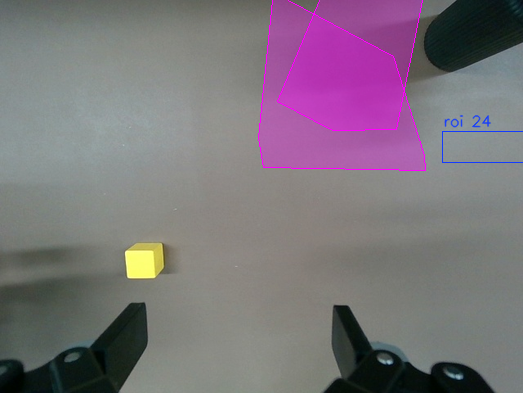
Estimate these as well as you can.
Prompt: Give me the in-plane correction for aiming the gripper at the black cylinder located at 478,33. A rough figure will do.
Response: Right: 281 millimetres and up: 235 millimetres

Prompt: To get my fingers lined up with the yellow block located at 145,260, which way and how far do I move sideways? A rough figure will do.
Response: Left: 185 millimetres

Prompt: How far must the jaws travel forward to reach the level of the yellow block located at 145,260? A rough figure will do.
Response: Roughly 360 millimetres

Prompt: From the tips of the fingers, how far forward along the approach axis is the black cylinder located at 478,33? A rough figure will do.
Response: Roughly 252 millimetres

